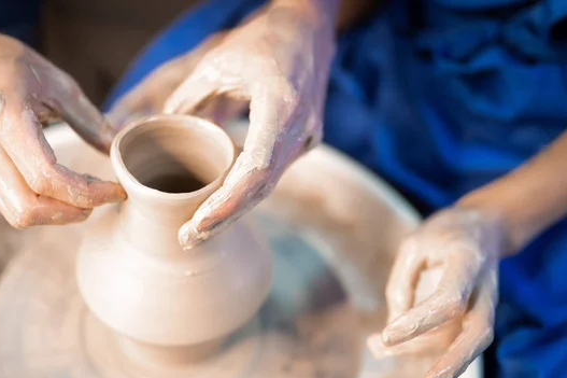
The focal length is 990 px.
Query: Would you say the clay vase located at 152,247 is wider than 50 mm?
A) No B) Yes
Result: B
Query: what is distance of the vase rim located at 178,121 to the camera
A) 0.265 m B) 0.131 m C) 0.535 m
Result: C
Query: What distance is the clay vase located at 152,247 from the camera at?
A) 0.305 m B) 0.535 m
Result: B
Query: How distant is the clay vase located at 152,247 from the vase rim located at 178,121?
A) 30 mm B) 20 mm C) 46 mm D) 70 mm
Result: D
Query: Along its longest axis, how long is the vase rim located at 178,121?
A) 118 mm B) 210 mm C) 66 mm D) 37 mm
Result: C
